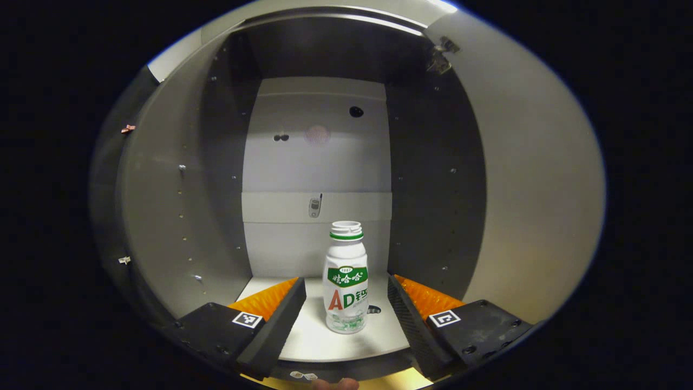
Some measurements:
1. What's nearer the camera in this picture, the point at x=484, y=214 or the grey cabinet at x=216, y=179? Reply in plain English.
The point at x=484, y=214.
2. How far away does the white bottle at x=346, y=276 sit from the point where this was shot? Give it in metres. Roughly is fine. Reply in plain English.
Roughly 0.17 m.
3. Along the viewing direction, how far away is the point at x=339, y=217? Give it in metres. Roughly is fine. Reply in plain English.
Close to 0.37 m.
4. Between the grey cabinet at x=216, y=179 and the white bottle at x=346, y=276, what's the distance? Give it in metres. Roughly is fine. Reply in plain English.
Close to 0.26 m.
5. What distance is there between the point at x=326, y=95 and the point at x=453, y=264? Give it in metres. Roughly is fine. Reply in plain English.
Estimated: 0.48 m.
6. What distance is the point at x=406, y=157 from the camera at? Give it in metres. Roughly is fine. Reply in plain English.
0.33 m or so.
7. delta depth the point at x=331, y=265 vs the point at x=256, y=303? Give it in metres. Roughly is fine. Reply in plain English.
Estimated 0.09 m.
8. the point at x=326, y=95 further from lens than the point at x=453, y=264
Yes.
